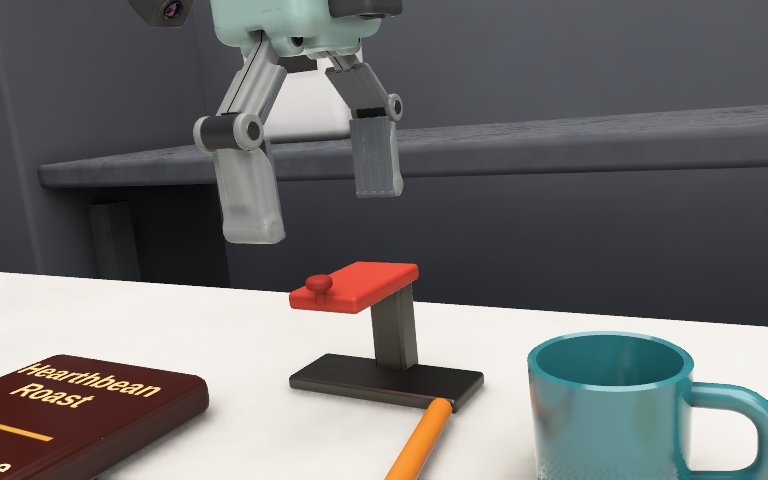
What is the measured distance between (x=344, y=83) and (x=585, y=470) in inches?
8.69

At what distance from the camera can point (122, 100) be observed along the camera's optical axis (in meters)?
1.339

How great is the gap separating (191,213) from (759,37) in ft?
3.664

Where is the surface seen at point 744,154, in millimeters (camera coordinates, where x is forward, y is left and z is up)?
(655, -339, 80)

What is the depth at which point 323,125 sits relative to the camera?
1091 mm

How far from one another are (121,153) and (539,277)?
0.850 meters

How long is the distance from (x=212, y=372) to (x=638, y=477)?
347 millimetres

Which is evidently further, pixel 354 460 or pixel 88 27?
pixel 88 27

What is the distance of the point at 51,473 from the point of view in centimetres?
36.4

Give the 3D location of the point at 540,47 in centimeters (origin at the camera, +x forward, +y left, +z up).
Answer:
(129.0, -28.9, 35.6)

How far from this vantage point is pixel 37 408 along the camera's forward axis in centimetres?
43.1

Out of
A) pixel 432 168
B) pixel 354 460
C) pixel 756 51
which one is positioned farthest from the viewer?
pixel 756 51

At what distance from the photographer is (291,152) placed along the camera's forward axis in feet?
3.024

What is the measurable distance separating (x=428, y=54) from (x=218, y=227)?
601 millimetres

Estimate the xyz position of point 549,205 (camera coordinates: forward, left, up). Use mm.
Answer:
(1346, -319, 67)

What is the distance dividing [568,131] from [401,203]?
2.373 feet

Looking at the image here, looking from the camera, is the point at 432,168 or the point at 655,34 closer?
the point at 432,168

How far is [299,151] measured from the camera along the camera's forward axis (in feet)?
3.011

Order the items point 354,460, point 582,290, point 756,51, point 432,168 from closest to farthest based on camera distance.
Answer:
point 354,460
point 432,168
point 756,51
point 582,290

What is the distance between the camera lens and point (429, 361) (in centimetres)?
52.3

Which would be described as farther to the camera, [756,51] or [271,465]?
[756,51]

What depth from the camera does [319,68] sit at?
107.2cm

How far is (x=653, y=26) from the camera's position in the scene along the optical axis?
1.189 metres
